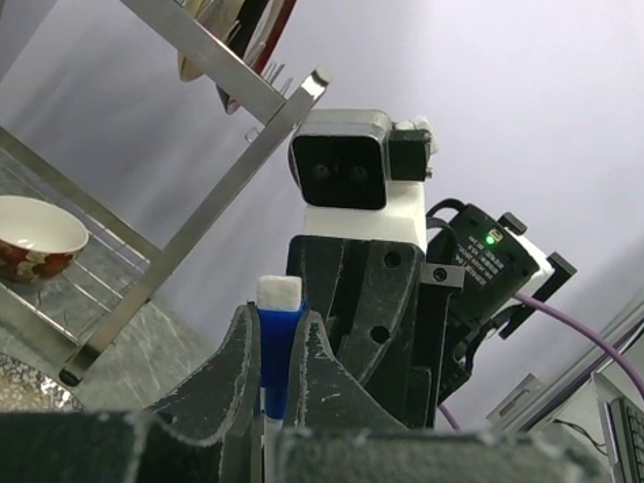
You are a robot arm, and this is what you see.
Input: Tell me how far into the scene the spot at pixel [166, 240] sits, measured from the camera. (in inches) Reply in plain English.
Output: Relative to the camera, the spot at pixel [166, 240] sits at a depth of 35.0 in.
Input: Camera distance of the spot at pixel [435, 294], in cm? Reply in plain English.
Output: The spot at pixel [435, 294] has a depth from the camera of 23.3 cm.
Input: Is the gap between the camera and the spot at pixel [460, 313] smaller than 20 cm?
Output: No.
